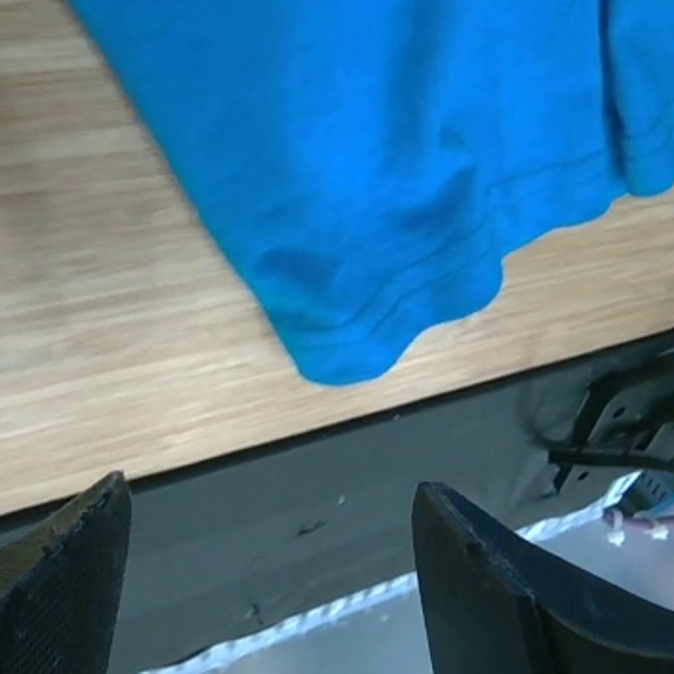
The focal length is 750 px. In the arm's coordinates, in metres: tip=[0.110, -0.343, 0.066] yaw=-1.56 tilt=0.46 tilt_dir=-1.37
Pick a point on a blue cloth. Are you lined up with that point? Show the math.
Blue cloth: pixel (374, 118)
Spot straight below the gripper: (176, 333)
Offset right in the picture ~ 0.047 m
Offset up in the picture ~ 0.049 m
Picture right, in the arm's axes = (cos(yaw), sin(yaw)) = (cos(-1.56), sin(-1.56)) = (0.011, -1.000)
Picture up, in the arm's axes = (-sin(yaw), cos(yaw)) = (1.000, 0.011)
Move = offset right * picture right + offset up * picture up = 0.047 * (0.011, -1.000) + 0.049 * (1.000, 0.011) = (0.050, -0.046) m
New position = tip + move = (0.110, -0.343) + (0.050, -0.046) = (0.160, -0.389) m
Length of the move = sqrt(0.050**2 + (-0.046)**2) = 0.068 m
Lined up (within 0.02 m)? 0.068 >= 0.02, so no
